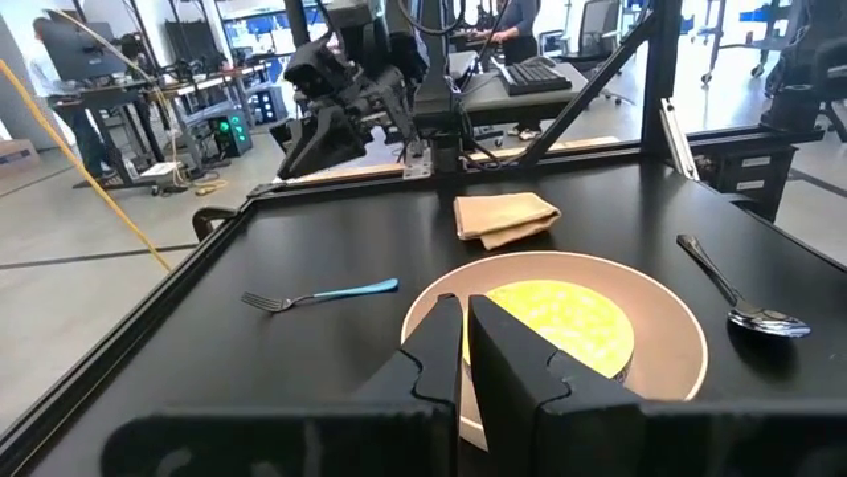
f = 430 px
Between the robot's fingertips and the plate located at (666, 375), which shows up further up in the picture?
In the picture, the robot's fingertips appear further up.
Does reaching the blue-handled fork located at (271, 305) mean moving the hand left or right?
For the blue-handled fork located at (271, 305), it's left.
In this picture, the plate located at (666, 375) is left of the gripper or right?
Right!
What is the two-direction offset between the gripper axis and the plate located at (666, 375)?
The sideways and vertical offset from the gripper's axis to the plate located at (666, 375) is 15.0 cm to the right and 12.5 cm down.
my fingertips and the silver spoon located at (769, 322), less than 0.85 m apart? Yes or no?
Yes.
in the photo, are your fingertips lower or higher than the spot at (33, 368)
In the photo, the fingertips appear higher than the spot at (33, 368).
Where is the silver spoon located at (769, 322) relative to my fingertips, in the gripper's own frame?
The TCP reaches the silver spoon located at (769, 322) after a tool-frame translation of 26.0 cm to the right, 11.8 cm down and 19.7 cm forward.
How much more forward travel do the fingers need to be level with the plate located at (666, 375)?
14.1 cm more.
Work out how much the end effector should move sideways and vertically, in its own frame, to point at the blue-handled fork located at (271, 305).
Move 18.9 cm to the left and 18.0 cm down.
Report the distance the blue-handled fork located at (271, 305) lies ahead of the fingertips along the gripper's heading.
33.9 cm.
